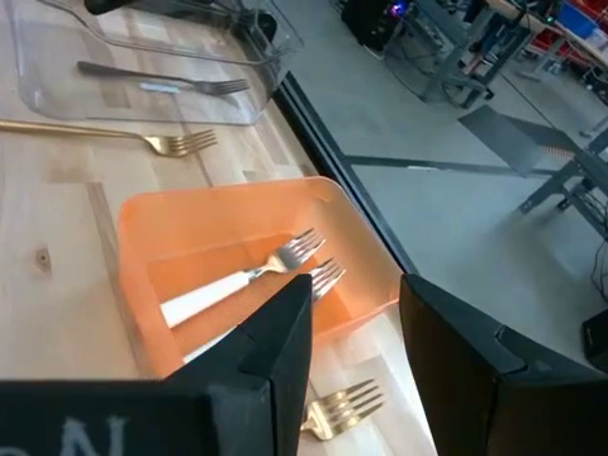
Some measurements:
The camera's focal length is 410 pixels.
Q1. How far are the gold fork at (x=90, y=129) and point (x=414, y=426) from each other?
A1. 365 millimetres

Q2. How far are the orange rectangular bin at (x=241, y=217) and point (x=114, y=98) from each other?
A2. 187 millimetres

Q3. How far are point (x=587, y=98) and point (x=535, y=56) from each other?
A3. 1056 millimetres

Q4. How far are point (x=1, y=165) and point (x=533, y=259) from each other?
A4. 2571 millimetres

